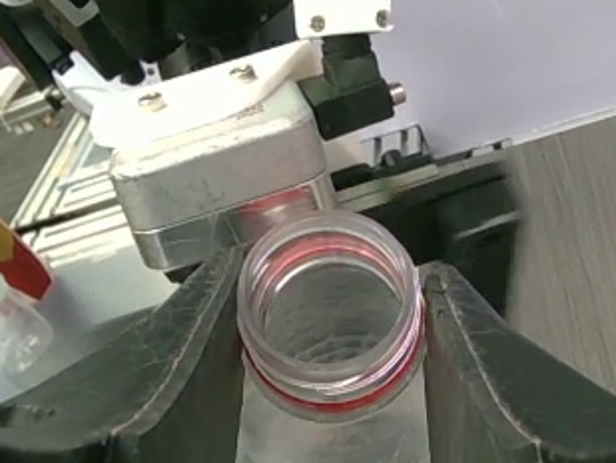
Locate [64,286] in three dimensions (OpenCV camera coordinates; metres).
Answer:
(-0.270, 0.060, 0.890)

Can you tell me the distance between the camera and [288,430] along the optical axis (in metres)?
0.147

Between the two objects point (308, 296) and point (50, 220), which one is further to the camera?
point (50, 220)

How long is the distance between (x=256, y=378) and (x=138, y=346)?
0.104 feet

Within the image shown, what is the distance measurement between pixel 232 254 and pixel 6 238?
2.491 ft

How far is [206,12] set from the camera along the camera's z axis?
0.221m

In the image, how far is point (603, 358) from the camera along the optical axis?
52.5 cm

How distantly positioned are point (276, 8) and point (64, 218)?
0.835 m

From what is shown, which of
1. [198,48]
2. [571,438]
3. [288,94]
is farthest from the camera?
[198,48]

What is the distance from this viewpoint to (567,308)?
0.566m

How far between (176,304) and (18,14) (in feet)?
1.480

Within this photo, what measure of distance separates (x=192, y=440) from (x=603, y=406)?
45 millimetres

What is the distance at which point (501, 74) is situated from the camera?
75.5 cm

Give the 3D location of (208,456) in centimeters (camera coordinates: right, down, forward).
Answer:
(-1.2, 2.8, 10.1)

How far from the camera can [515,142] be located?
754mm

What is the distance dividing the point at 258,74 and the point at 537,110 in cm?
66.5

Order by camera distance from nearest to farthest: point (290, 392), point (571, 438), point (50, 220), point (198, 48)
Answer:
1. point (571, 438)
2. point (290, 392)
3. point (198, 48)
4. point (50, 220)

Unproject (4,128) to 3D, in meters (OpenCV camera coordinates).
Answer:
(-0.510, -0.174, 1.331)

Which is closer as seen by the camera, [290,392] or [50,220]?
[290,392]

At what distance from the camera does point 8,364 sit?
31.46 inches

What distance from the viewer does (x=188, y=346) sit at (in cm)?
9.8

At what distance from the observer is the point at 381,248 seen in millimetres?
127

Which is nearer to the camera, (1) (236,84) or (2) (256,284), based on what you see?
(2) (256,284)
